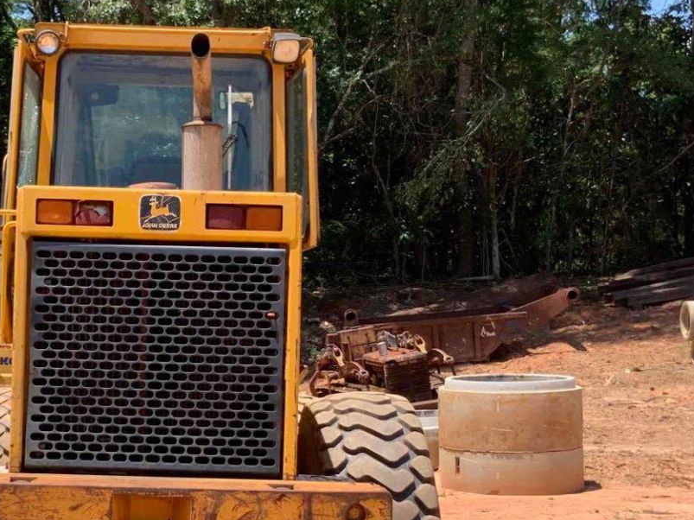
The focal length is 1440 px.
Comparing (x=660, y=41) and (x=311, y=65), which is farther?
(x=660, y=41)

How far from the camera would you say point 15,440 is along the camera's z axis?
5391 millimetres

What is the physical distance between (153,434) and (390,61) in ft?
77.8

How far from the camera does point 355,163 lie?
3187 cm

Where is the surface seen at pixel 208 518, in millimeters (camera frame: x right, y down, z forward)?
(-490, 925, 5103)

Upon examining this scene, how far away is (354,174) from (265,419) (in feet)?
87.6

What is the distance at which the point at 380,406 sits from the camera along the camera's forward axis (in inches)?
256

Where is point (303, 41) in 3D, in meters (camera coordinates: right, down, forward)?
(-0.20, -0.99, 6.71)

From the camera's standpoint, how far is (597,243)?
3297 cm

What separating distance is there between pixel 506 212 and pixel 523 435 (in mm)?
20476

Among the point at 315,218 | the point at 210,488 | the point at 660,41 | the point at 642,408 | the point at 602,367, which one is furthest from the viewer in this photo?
the point at 660,41

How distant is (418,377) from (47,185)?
42.4 feet

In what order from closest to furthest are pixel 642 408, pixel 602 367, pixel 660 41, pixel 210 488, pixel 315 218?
pixel 210 488 < pixel 315 218 < pixel 642 408 < pixel 602 367 < pixel 660 41

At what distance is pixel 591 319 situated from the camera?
26356mm

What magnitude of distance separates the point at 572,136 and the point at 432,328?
37.0 feet

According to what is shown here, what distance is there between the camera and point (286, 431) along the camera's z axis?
5.49m

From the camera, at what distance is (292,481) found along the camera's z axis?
537 cm

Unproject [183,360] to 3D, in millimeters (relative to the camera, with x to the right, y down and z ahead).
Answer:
(-618, 381, 5452)

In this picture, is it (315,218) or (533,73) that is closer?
(315,218)

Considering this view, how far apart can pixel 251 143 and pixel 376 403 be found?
51.6 inches

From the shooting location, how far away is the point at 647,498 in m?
12.7

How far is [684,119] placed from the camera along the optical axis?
32.1 m

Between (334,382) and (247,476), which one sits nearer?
(247,476)
